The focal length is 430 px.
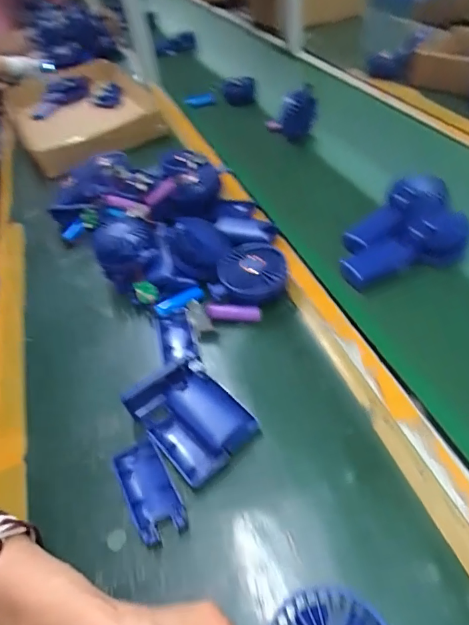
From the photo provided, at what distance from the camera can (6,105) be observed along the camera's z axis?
1357 mm

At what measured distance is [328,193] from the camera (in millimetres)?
915

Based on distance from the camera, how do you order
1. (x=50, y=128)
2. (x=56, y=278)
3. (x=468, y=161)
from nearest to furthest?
(x=56, y=278) < (x=468, y=161) < (x=50, y=128)

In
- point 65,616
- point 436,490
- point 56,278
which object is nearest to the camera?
point 65,616

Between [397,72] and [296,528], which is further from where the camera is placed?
[397,72]

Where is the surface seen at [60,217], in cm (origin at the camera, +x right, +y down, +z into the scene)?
(-30.2, -16.5, 74.5)

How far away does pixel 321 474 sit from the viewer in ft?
1.29

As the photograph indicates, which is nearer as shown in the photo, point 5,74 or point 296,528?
point 296,528

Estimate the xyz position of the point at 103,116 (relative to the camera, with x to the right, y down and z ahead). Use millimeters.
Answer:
(-393, -587, 1284)

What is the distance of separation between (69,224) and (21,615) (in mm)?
588

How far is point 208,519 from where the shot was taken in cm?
38.0

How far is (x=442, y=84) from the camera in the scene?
101.3cm

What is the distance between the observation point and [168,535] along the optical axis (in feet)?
1.23

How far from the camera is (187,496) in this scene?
1.295 feet

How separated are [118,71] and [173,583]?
1.31 meters

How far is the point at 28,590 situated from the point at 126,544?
0.318 feet

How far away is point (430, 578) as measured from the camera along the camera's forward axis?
32.6 centimetres

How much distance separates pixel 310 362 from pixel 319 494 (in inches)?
5.49

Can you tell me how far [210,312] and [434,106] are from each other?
2.490ft

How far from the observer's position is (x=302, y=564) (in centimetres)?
35.6

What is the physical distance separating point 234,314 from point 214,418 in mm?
150

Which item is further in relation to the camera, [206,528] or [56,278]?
[56,278]

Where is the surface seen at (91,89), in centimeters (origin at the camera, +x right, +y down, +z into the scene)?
(-43.1, -67.2, 129.0)
